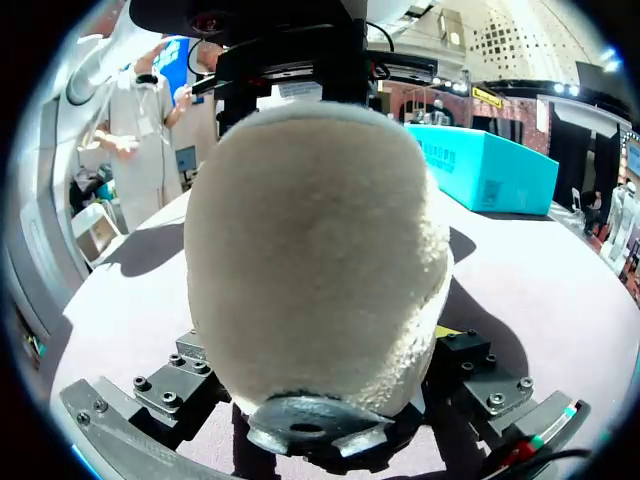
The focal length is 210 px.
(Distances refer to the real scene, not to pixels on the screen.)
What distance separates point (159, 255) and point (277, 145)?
0.274 metres

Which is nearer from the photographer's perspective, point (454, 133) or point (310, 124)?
point (310, 124)

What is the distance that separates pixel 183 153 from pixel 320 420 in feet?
9.953

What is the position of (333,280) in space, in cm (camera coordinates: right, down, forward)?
(0.0, 0.8, 4.6)

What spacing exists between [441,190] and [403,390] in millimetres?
435

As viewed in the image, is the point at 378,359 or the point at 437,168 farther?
the point at 437,168

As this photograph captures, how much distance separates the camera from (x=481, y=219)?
28.0 centimetres

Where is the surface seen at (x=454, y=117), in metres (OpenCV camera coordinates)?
(2.837, -3.030, 3.693)

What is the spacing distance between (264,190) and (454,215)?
32.3 centimetres

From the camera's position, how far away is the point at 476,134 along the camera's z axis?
25.1 cm

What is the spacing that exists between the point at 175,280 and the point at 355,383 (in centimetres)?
20.7

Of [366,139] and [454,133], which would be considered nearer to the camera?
[366,139]

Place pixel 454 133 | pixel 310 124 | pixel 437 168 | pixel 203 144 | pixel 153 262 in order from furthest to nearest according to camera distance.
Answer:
pixel 203 144
pixel 437 168
pixel 454 133
pixel 153 262
pixel 310 124

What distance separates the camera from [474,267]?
0.596 ft

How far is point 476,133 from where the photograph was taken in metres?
0.251

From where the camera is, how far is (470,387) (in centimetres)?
4.5

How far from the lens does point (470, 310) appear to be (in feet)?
0.447

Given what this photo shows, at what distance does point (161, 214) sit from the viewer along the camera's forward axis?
13.60 inches

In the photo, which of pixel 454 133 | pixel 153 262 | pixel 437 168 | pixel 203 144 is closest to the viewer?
pixel 153 262

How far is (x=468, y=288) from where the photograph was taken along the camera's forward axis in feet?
0.516

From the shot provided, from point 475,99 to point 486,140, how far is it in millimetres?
5762

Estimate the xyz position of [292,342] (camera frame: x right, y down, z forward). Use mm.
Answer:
(-10, 23, 46)

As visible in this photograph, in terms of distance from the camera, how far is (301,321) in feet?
0.150
